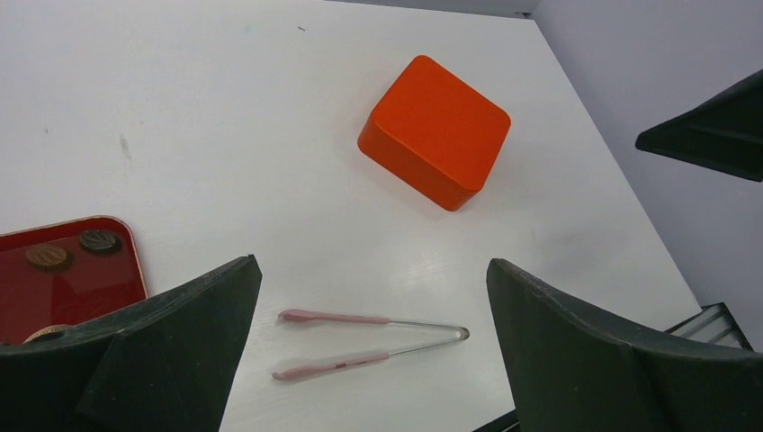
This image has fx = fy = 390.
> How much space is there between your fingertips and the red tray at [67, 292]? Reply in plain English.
Straight-line range from the fingertips to the red tray at [67, 292]: 37.5 cm.
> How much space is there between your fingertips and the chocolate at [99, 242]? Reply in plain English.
Straight-line range from the fingertips to the chocolate at [99, 242]: 36.8 cm.
